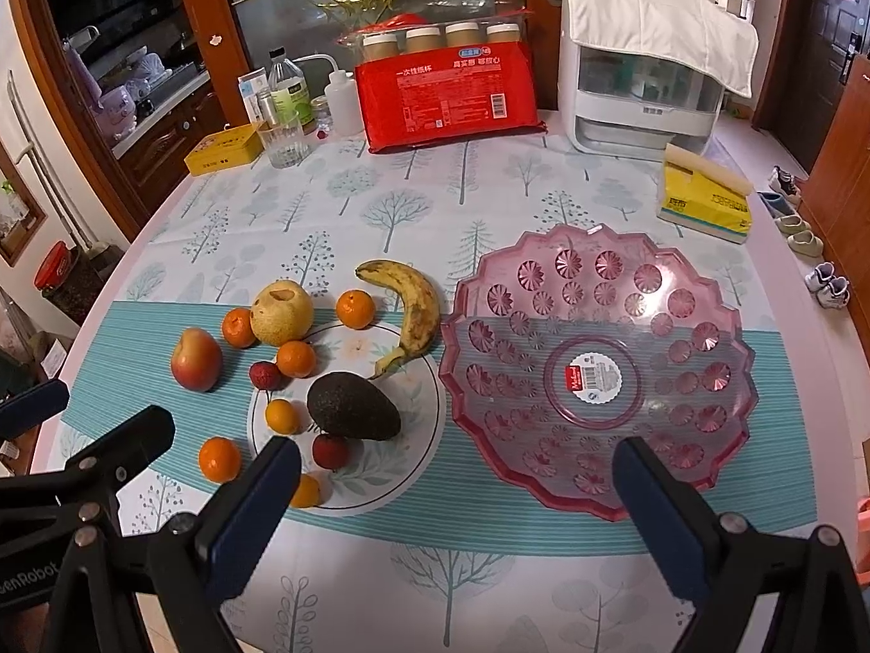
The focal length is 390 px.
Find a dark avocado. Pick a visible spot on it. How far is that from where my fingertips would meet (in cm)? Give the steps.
Where the fingertips would meet: pixel (460, 435), depth ≈ 12.9 cm
Dark avocado: pixel (347, 405), depth ≈ 30.9 cm
Ahead = object depth - fingertip depth = 30.9 - 12.9 = 18.0 cm
Right of the fingertips ≈ -9.2 cm
Down from the fingertips ≈ 2.8 cm
Total distance = √(ahead² + right² + down²) = √(18.0² + (-9.2)² + 2.8²) = 20.4 cm
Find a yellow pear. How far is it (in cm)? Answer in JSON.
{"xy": [283, 309], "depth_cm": 35.7}
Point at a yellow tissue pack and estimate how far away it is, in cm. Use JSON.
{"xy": [693, 199], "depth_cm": 42.6}
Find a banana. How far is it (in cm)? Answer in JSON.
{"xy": [422, 315], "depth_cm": 37.9}
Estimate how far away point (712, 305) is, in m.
0.32
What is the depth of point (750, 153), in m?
1.91
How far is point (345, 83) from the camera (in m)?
0.59
